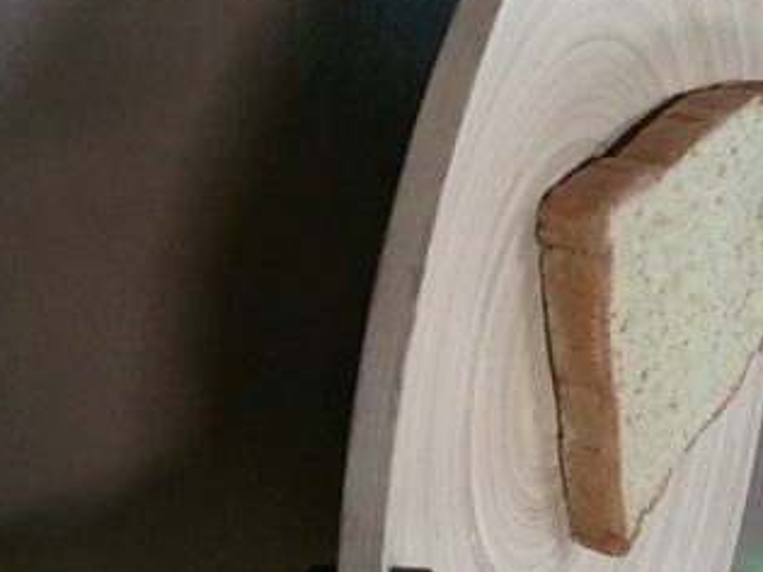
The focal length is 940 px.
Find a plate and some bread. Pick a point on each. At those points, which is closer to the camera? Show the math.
Plate: at (466, 515), depth ≈ 21.9 cm
Bread: at (672, 321), depth ≈ 26.8 cm
Compare the depths: 21.9 < 26.8
Closer to the camera: plate
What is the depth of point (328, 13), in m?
0.191
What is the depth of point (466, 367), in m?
0.208
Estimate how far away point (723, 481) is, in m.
0.366
